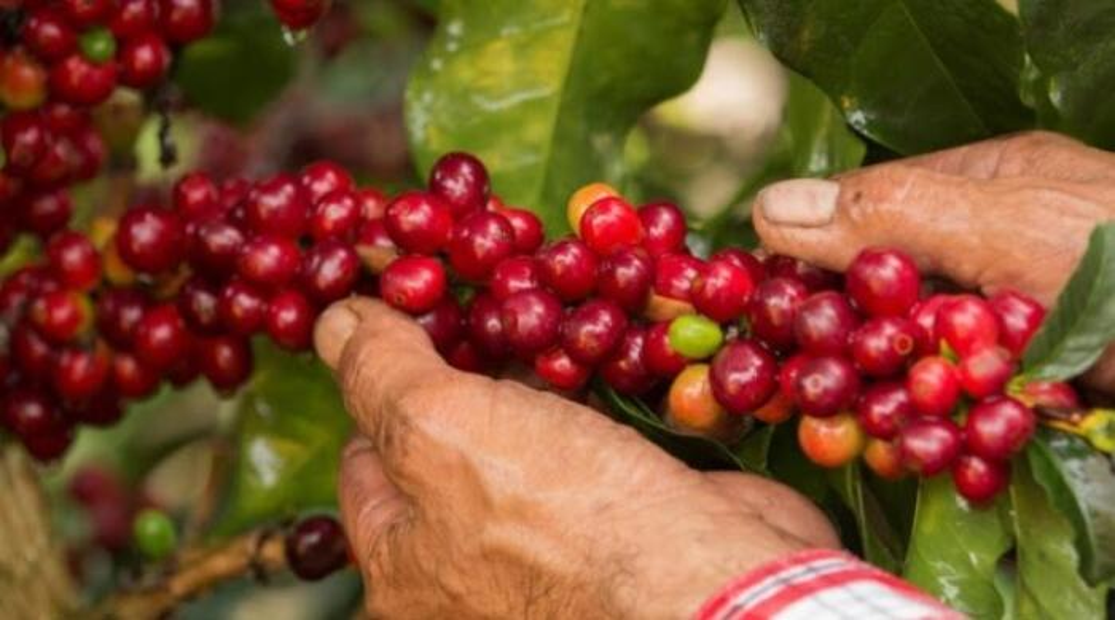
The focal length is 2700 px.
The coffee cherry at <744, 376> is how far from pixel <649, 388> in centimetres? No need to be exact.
about 4 centimeters
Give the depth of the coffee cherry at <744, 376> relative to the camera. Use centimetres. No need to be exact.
about 54 centimeters
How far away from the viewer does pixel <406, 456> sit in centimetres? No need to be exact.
about 56 centimeters
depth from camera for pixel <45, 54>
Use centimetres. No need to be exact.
about 64 centimeters
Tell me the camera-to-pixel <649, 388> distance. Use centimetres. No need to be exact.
about 57 centimeters
